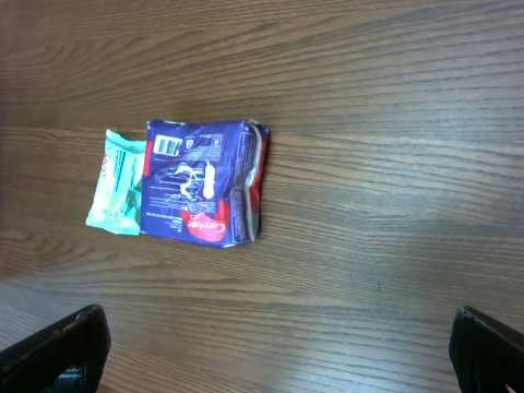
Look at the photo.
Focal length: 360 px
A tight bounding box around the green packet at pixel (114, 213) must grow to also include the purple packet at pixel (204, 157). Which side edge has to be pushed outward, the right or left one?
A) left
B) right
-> B)
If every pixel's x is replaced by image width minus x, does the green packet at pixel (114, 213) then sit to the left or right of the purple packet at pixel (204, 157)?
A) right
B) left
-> A)
